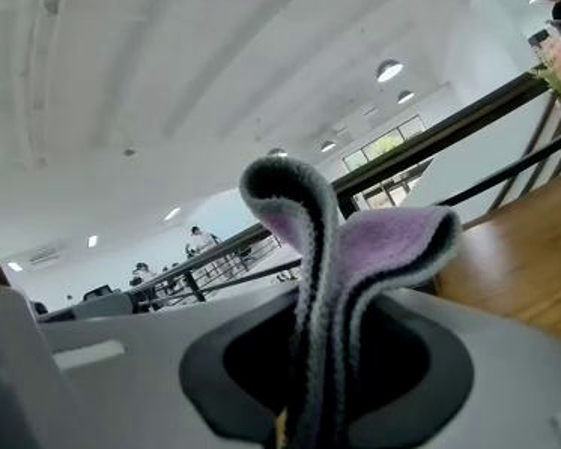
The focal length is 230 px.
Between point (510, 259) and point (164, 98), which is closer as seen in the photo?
point (510, 259)

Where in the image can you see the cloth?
(367, 235)

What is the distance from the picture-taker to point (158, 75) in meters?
3.342

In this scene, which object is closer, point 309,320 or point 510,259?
point 309,320

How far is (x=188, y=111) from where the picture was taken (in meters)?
4.741

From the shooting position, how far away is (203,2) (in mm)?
2282

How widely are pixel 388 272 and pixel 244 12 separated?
168.43 inches

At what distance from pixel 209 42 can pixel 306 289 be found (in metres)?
4.429

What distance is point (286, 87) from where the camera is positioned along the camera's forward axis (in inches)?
201.20

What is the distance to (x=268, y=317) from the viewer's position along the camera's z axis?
8.2cm

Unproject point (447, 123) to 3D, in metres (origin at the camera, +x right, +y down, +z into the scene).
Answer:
(0.535, -0.312, 0.561)

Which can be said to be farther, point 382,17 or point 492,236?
point 382,17

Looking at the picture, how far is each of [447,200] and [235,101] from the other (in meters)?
5.516

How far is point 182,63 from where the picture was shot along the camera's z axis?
3.325 metres

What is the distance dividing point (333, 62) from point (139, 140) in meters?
4.807

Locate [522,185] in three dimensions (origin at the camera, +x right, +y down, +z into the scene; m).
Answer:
(2.464, -0.270, 1.532)

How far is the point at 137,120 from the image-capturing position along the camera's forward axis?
4166 millimetres

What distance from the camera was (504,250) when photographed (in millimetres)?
383
